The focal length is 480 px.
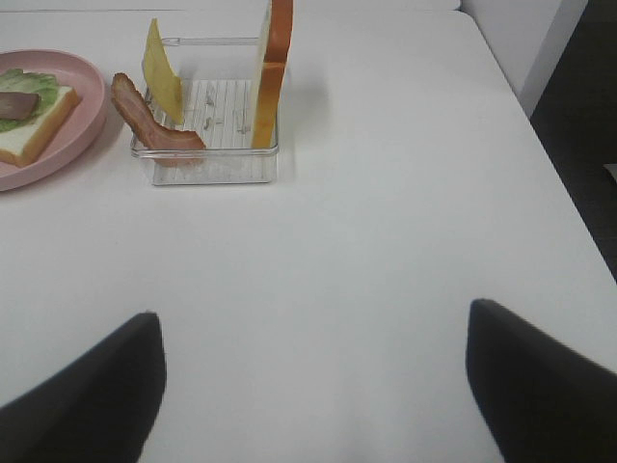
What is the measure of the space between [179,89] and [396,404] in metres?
0.410

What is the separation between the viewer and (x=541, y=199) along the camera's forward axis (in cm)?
47.0

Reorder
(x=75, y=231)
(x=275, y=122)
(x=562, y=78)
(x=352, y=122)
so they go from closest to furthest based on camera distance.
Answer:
(x=75, y=231)
(x=275, y=122)
(x=352, y=122)
(x=562, y=78)

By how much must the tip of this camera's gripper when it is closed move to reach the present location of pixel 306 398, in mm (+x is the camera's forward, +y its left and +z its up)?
(222, 2, -99)

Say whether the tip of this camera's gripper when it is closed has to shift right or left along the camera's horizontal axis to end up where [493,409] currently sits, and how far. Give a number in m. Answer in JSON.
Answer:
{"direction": "right", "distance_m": 0.041}

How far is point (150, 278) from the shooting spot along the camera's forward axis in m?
0.403

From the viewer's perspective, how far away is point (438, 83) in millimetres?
586

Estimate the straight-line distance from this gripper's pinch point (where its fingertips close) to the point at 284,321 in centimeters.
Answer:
26.6

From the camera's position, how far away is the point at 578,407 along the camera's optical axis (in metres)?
0.076

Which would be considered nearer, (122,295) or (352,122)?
(122,295)

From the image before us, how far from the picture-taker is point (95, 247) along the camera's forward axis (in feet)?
1.384

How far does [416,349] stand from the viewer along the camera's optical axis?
1.207ft

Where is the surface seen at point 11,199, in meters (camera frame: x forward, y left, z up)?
(0.454, 0.278, 0.014)

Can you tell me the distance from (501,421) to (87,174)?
1.515ft

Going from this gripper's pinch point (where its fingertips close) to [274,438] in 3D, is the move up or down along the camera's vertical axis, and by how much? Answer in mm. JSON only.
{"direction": "down", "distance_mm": 119}

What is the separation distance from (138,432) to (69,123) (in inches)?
19.14

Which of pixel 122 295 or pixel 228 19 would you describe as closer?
pixel 122 295

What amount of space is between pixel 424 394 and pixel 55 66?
524 millimetres

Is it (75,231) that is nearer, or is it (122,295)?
(122,295)

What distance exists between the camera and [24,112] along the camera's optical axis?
1.568 feet

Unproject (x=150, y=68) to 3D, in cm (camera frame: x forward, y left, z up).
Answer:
(48.6, 15.8, 14.7)

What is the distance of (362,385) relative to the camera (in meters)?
0.349

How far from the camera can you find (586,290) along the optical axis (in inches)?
15.98

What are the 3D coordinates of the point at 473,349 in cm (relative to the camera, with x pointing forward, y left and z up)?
(11.6, -4.0, -3.2)

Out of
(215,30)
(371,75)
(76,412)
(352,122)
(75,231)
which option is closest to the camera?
(76,412)

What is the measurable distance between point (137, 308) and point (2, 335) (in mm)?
99

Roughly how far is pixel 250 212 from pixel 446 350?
0.208m
